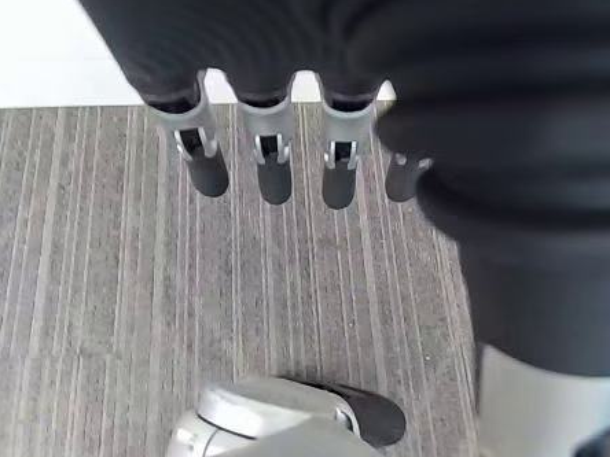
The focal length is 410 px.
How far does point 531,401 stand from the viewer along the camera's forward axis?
0.08 meters

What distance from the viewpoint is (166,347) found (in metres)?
0.58

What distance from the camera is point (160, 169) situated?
0.67m

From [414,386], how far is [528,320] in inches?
21.66

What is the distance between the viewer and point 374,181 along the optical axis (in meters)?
0.67

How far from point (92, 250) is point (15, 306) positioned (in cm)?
12.0

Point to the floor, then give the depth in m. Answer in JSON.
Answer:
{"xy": [25, 253], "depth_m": 0.626}

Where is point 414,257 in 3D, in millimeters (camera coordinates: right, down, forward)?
(169, 45, 621)

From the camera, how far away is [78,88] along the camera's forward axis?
0.68 m

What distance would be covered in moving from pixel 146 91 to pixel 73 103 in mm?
699

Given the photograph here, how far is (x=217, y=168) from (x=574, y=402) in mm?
148

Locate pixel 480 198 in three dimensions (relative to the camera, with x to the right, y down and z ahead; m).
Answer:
(0.028, -0.005, 0.064)

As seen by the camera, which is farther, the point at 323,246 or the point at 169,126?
the point at 323,246

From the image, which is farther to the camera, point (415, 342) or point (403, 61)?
point (415, 342)

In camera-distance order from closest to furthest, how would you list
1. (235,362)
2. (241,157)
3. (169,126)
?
(169,126)
(235,362)
(241,157)

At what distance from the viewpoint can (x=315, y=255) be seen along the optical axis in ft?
2.04

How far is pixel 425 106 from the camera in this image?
63mm

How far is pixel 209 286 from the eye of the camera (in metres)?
0.61
